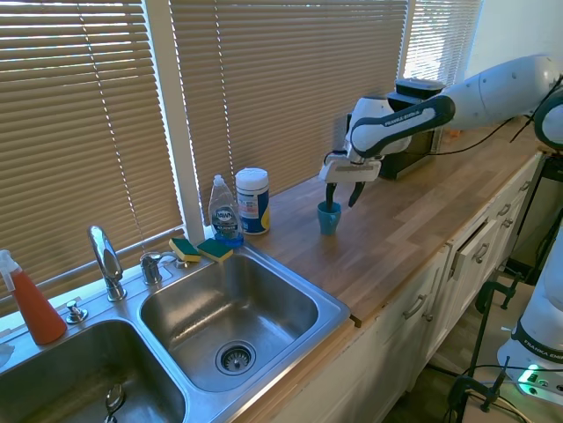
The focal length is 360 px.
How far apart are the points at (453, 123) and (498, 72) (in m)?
0.12
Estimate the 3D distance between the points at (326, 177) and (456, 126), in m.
0.37
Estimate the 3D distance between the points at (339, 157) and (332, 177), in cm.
6.2
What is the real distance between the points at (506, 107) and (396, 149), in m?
0.27
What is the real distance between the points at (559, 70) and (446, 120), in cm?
19.9
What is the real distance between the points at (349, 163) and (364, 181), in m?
0.11
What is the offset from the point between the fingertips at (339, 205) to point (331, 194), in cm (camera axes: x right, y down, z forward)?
-3.6, -3.4, -5.8
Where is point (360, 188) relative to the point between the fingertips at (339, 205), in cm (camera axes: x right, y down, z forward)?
6.0, -5.5, -2.1
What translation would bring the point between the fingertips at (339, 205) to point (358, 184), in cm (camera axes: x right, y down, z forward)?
5.3, -6.5, -2.8
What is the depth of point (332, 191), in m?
1.07
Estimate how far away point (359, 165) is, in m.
1.03
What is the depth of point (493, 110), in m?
0.70
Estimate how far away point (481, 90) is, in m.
0.71
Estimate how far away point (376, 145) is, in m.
0.85
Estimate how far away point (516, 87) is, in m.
0.66
